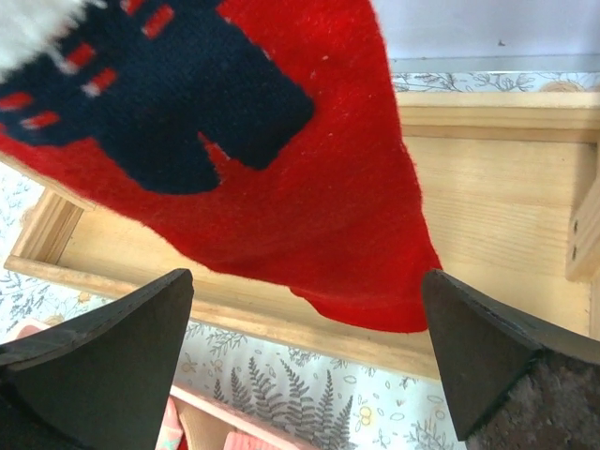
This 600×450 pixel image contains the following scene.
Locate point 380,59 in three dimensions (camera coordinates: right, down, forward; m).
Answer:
(0.015, -0.031, 0.076)

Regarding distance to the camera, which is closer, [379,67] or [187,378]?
[379,67]

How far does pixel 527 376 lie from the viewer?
0.08m

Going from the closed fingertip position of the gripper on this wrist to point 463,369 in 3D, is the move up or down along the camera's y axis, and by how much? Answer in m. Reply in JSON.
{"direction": "down", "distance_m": 0.020}

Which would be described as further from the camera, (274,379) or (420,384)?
(274,379)

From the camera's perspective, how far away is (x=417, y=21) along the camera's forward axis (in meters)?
0.42

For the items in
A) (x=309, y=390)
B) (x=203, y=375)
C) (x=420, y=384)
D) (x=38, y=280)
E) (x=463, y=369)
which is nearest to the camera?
(x=463, y=369)

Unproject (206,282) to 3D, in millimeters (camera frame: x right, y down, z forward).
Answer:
(-93, 58, 405)

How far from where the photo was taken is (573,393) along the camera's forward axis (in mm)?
63

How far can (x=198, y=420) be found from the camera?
0.986 feet

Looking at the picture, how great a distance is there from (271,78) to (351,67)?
0.01 metres

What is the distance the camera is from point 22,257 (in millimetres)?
447

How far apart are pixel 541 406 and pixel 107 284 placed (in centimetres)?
39.2

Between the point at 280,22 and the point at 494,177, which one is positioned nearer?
the point at 280,22

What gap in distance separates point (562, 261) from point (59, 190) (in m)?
0.51

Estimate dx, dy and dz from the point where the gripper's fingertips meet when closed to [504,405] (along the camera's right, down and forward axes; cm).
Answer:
(4.2, 1.9, -6.3)

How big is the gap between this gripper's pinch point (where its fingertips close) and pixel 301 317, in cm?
21.6

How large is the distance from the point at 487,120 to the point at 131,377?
34.9cm

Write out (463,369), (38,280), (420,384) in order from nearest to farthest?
(463,369), (420,384), (38,280)

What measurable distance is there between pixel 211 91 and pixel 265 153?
18 millimetres

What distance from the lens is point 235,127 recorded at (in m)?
0.08

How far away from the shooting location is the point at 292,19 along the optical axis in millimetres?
66

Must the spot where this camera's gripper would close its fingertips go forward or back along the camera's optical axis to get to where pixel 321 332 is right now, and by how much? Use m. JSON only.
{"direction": "forward", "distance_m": 0.150}

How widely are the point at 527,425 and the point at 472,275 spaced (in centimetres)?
26.6

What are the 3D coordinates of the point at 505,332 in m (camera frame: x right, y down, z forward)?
(0.044, 0.023, 0.085)

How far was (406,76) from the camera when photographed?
440mm

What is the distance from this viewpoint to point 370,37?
0.237 feet
